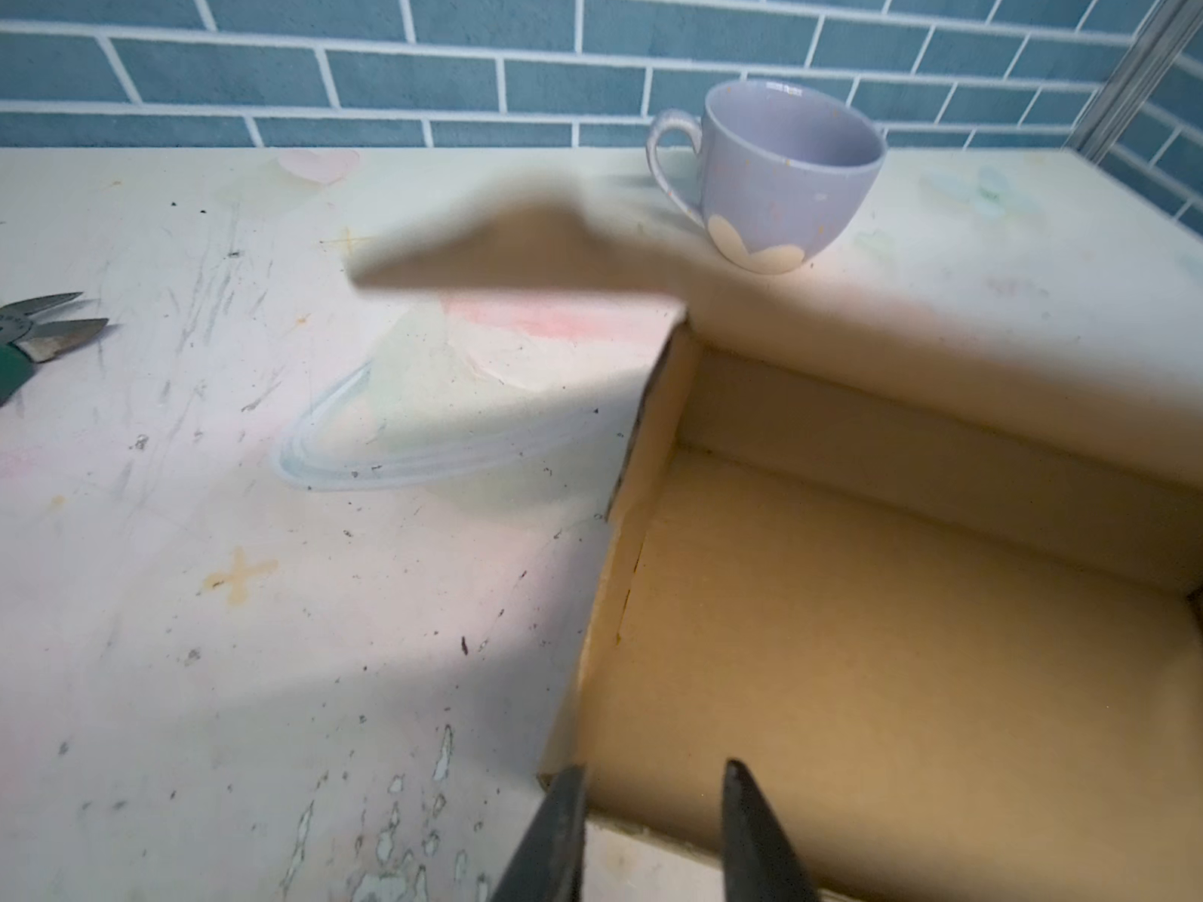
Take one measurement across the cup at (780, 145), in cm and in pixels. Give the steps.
Actual size ≈ 12.4 cm
Edge pixels: (700, 221), (833, 97)
Size in the image = √((833 - 700)² + (221 - 97)²) = 182 px
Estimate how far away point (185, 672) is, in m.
0.176
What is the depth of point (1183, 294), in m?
0.451
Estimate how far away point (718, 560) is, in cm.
21.9
